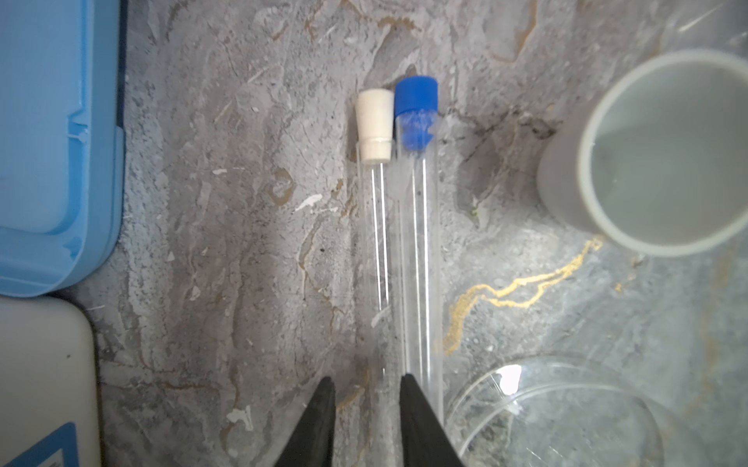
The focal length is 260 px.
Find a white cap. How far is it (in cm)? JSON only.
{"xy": [375, 104], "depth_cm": 9.3}
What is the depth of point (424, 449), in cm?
6.2
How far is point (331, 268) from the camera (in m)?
0.114
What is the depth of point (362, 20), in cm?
10.2
